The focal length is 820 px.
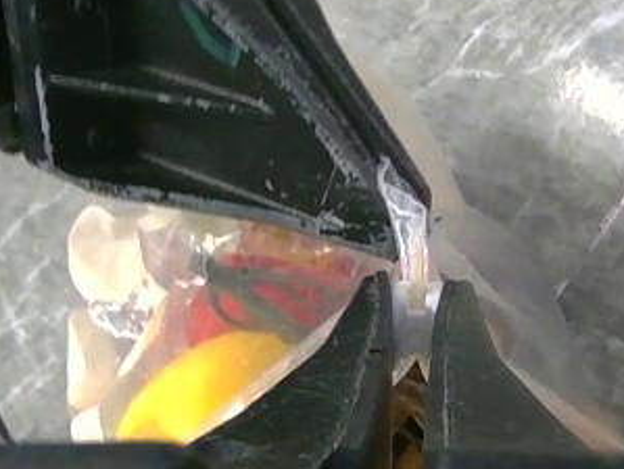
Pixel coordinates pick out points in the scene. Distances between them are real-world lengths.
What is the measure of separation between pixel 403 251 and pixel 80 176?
0.076m

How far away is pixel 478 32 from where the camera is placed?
1.233 feet

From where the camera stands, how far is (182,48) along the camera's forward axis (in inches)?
6.79

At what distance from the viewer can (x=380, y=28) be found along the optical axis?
16.36 inches

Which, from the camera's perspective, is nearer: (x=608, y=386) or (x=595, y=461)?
(x=595, y=461)

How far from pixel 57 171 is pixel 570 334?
0.707ft

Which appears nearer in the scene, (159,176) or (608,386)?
(159,176)

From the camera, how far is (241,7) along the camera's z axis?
158 millimetres

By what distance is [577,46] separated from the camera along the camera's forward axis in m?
0.340

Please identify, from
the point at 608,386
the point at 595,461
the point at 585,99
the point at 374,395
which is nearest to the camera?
the point at 595,461

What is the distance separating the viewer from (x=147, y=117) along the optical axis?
0.613ft

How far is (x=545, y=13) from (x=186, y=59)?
23.0cm

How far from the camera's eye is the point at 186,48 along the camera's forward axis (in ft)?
0.564

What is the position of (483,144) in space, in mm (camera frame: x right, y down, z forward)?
(78, -41, 366)

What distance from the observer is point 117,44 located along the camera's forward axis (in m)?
0.182

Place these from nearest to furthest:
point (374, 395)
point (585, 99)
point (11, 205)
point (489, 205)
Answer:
point (374, 395), point (585, 99), point (489, 205), point (11, 205)

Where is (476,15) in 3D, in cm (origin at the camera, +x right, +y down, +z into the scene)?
(7.8, -10.4, 37.8)

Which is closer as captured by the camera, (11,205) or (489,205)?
(489,205)

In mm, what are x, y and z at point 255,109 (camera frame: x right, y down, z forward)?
(-11, -25, 167)

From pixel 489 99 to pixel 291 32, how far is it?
0.221 m

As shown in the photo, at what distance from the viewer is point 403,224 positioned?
0.158 m

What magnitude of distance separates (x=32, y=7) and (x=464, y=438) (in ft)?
0.429
